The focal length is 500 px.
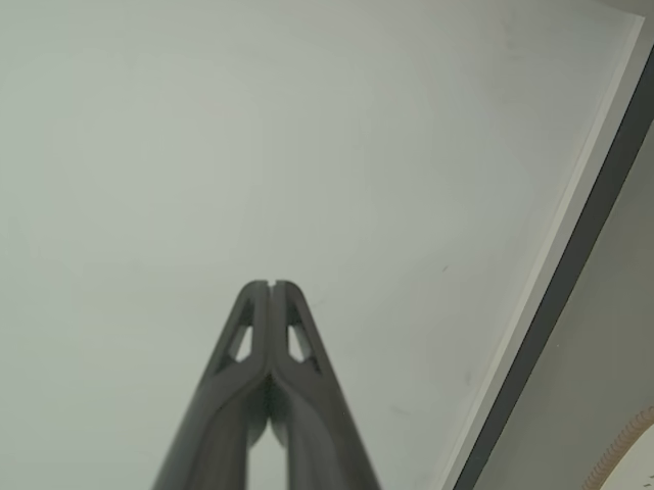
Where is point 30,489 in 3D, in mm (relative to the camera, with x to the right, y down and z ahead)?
(-519, 428, 804)

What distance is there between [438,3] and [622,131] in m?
0.273

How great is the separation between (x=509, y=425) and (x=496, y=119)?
523mm

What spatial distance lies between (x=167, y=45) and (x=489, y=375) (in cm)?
65.5

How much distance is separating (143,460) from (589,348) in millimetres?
703

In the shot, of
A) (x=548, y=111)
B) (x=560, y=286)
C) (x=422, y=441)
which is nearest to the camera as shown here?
(x=548, y=111)

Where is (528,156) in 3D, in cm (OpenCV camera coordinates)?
(23.8, -10.6, 62.5)

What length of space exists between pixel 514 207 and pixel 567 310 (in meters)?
0.193

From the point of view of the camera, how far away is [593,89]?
596 mm

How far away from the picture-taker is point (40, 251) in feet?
1.934

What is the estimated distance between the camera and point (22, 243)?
582 millimetres

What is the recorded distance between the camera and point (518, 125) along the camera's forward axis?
60.3 centimetres

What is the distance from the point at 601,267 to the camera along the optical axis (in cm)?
68.5

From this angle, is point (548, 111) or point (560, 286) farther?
point (560, 286)

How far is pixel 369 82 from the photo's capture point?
55.3 centimetres

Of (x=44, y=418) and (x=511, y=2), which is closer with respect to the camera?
(x=511, y=2)

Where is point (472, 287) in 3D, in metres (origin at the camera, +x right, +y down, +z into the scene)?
(0.198, 0.058, 0.713)

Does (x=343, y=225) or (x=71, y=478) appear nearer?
(x=343, y=225)

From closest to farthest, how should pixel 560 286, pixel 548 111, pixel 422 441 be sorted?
1. pixel 548 111
2. pixel 560 286
3. pixel 422 441

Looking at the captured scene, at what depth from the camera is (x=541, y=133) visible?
61.3 cm

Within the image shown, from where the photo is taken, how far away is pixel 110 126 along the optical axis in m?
0.530

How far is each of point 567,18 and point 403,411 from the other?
59.1cm

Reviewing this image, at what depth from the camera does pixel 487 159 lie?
24.40 inches
